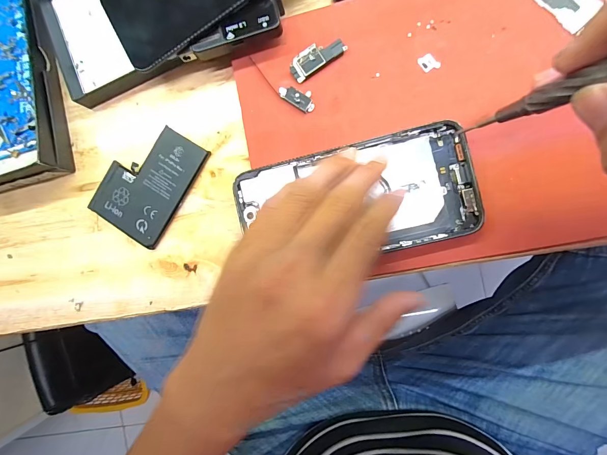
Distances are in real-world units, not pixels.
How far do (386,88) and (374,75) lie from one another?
0.50 inches

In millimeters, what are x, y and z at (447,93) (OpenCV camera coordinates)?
(98, -91, 212)

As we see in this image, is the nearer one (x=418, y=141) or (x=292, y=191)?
(x=292, y=191)

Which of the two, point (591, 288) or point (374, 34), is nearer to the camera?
point (374, 34)

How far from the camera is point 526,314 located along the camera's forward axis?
35.9 cm

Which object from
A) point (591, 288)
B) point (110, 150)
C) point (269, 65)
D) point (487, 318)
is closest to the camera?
point (269, 65)

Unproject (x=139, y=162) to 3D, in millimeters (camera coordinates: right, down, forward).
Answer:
(-130, -51, 245)

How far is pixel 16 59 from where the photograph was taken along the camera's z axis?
0.795ft

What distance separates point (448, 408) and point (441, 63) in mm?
349

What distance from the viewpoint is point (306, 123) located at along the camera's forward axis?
0.741ft

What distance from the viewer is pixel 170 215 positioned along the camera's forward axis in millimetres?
245

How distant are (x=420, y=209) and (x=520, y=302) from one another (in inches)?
10.35

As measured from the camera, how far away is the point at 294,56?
0.732 ft

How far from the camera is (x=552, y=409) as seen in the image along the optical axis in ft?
1.07

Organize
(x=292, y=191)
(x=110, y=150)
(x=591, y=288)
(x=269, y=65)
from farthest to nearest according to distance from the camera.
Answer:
(x=591, y=288), (x=110, y=150), (x=269, y=65), (x=292, y=191)

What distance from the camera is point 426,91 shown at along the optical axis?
0.704 feet

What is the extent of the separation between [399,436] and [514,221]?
242mm

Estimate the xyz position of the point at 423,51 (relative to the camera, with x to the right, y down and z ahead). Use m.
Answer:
(0.083, -0.121, 0.213)

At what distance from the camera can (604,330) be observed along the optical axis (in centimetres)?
31.6

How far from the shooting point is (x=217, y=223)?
244mm

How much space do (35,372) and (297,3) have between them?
92.7cm

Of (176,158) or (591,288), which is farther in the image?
(591,288)

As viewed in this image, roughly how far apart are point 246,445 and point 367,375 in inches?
6.80
